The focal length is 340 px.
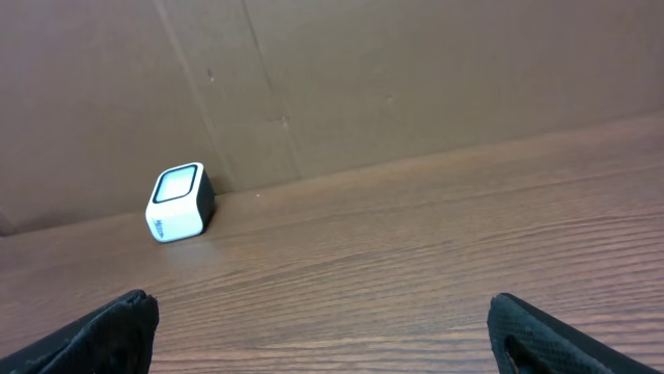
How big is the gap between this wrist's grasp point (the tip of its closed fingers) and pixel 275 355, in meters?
0.250

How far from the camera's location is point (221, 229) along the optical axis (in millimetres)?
557

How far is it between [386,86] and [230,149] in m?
0.315

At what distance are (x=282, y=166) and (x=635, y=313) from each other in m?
0.533

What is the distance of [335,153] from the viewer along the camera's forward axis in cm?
63.0

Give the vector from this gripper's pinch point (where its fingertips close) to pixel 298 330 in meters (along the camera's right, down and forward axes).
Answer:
(-0.030, 0.106, 0.232)

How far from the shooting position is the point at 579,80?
0.526m

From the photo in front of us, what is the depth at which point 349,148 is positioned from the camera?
2.040ft

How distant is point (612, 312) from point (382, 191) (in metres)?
0.317

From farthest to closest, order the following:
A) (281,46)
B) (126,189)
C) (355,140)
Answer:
1. (126,189)
2. (355,140)
3. (281,46)

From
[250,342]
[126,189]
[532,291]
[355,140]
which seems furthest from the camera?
[126,189]

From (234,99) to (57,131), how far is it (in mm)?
400

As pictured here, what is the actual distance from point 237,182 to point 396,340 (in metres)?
0.487

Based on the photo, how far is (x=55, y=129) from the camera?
2.244 feet

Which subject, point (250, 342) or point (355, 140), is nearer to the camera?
point (250, 342)

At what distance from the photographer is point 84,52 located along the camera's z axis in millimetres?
601

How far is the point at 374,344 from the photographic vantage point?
29.1 cm

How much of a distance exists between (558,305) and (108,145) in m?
0.784

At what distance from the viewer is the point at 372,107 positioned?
0.583 metres

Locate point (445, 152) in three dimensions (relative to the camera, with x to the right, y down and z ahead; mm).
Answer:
(208, -60, 599)

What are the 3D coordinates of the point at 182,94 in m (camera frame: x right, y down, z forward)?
(-0.269, -0.168, 0.614)

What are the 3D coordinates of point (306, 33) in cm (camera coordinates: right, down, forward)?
(-3.6, -24.5, 54.1)

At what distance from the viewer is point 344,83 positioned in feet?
1.871

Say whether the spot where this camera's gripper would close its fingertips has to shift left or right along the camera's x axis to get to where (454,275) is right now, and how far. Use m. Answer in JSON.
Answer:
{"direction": "right", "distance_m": 0.127}

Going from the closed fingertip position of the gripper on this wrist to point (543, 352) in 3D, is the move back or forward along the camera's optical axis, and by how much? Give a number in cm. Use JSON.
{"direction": "back", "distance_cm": 2.3}

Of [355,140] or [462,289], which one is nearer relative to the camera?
[462,289]

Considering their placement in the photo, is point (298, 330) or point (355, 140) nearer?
point (298, 330)
